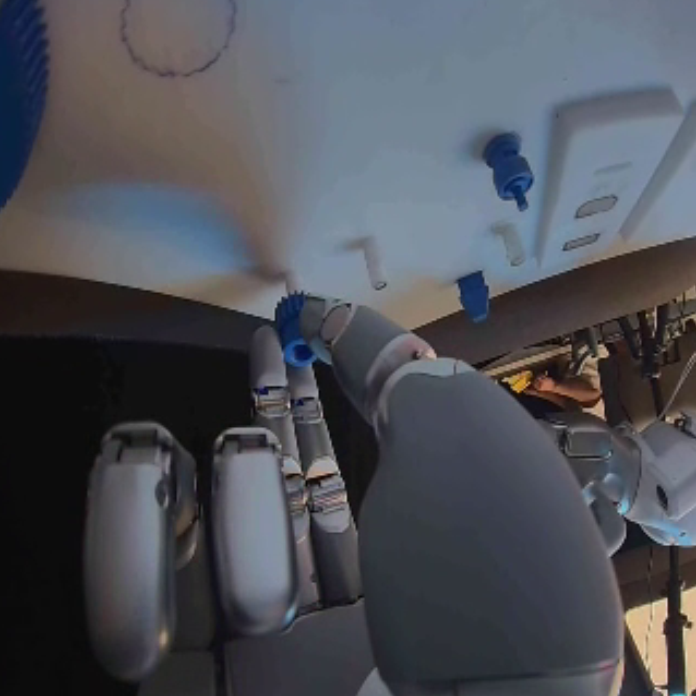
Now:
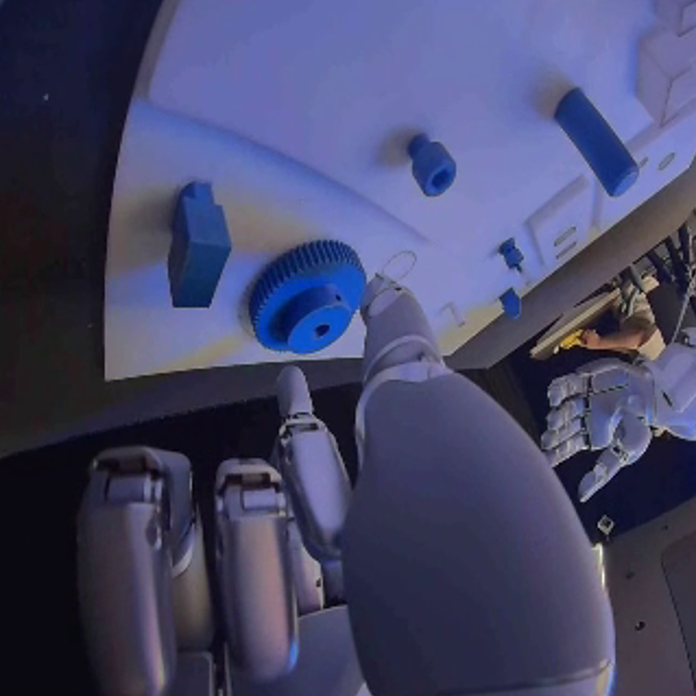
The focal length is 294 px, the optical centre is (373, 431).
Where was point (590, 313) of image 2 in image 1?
[536, 359]
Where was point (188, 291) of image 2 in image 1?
moved
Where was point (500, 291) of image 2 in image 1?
[462, 271]
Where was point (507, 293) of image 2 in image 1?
[470, 277]
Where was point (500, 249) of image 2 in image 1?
[488, 151]
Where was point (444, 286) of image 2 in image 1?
[348, 180]
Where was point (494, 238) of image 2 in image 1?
[482, 102]
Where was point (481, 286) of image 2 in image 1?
[431, 234]
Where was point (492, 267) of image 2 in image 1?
[460, 193]
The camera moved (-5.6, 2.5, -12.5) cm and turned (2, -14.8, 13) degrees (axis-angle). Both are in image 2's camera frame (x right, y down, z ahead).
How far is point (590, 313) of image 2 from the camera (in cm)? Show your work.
In image 1: (536, 359)
Lens distortion: too large to triangulate
Depth ≈ 126.0 cm
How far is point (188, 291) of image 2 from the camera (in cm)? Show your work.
In image 1: it moved, so can't triangulate
Depth ≈ 7.1 cm
